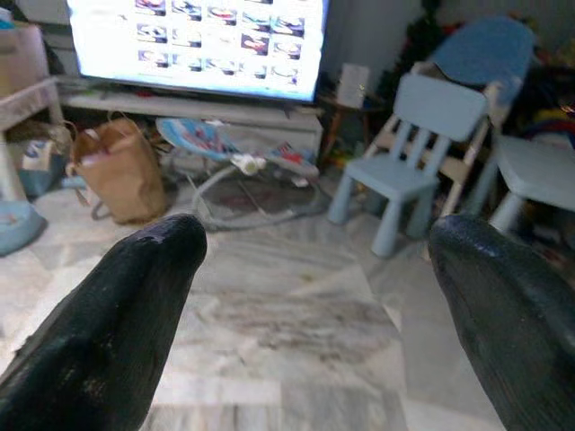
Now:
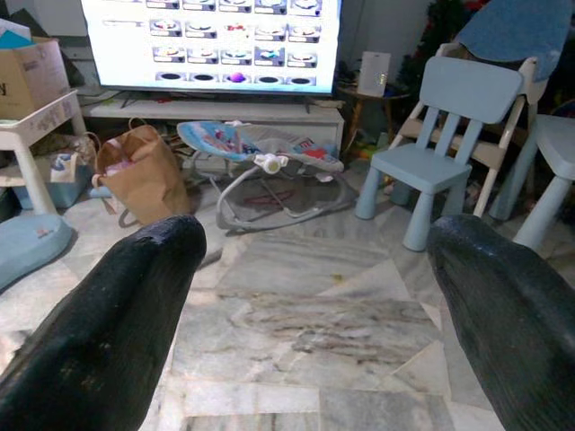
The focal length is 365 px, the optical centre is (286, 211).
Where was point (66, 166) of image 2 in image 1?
[40, 154]
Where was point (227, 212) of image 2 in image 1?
[203, 210]
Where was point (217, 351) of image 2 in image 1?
[184, 344]
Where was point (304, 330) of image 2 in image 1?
[270, 327]
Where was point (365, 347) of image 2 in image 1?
[328, 345]
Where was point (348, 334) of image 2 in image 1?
[313, 332]
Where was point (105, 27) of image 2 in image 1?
[89, 17]
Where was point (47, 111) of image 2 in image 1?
[23, 97]
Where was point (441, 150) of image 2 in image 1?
[411, 162]
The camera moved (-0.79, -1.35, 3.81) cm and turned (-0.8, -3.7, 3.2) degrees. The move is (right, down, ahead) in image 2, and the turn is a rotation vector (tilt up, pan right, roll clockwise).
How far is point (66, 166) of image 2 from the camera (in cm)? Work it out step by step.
In image 1: (40, 154)
Lens distortion: small
Corrected for the turn = (40, 154) rotated by (0.8, 3.7, -3.2) degrees = (70, 164)
Parallax in x = 70 - 66 = 4 px, too small to triangulate
Depth ≈ 143.5 cm
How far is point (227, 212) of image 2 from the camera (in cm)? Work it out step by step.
In image 1: (203, 210)
Lens distortion: small
Corrected for the turn = (203, 210) rotated by (0.8, 3.7, -3.2) degrees = (227, 209)
Parallax in y = 209 - 212 = -3 px, too small to triangulate
Depth ≈ 146.0 cm
